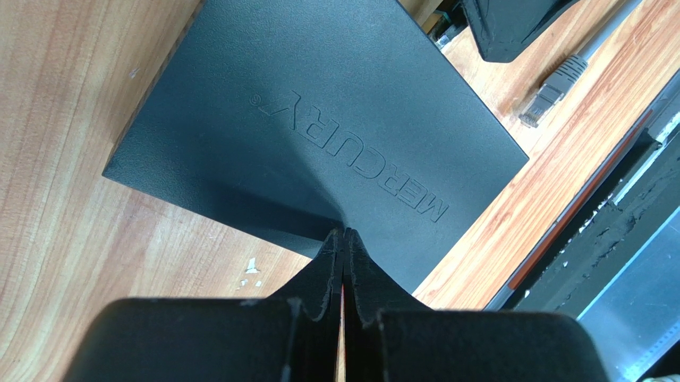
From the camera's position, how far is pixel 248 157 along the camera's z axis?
120mm

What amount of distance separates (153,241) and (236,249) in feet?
0.12

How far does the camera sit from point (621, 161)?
26.3cm

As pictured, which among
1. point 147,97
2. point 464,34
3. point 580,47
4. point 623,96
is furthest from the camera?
point 623,96

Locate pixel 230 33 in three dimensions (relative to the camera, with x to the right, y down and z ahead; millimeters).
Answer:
(-33, -47, 100)

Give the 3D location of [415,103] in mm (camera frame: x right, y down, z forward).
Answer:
(27, -35, 133)

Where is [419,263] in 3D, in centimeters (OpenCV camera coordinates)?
(3.9, 3.6, 17.8)

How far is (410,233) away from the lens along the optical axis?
0.544 feet

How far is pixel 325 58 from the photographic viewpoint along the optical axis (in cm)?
11.3

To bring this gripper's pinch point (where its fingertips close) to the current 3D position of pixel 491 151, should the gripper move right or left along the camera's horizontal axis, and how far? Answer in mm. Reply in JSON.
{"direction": "right", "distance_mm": 69}

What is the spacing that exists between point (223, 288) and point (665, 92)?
317 mm

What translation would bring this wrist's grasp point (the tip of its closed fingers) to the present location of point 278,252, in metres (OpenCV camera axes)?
(-0.033, 0.010, 0.026)

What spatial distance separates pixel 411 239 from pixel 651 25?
0.640ft

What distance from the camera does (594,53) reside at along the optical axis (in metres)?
0.20

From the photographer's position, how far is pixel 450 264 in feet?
0.78

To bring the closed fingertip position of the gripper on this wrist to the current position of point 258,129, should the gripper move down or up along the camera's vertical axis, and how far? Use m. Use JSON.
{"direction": "up", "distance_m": 0.041}

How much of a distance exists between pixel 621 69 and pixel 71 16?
0.907 ft

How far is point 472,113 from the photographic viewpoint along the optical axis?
0.476ft

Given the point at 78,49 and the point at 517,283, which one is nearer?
the point at 78,49

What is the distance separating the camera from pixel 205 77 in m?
0.10

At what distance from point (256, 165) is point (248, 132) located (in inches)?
0.50

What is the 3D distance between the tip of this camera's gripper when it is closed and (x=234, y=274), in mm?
62

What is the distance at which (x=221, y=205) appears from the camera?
0.409 ft

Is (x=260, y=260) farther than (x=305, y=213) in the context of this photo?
Yes

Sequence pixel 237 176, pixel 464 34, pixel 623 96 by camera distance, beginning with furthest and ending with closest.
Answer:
pixel 623 96, pixel 464 34, pixel 237 176

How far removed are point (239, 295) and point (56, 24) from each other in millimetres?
133

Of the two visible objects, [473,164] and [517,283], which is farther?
[517,283]
